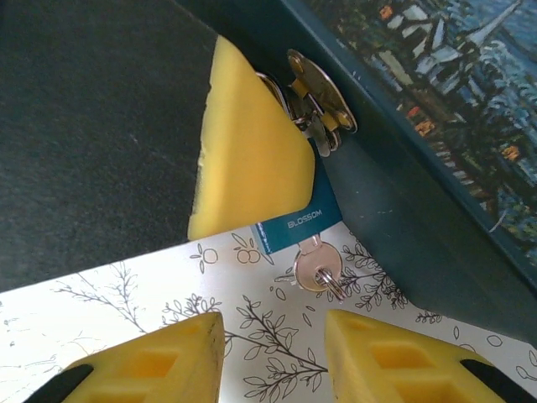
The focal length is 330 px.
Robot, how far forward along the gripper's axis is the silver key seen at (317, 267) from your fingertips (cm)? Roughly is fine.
4
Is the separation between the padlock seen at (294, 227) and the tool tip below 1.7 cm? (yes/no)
no
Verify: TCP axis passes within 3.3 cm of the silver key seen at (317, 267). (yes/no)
yes
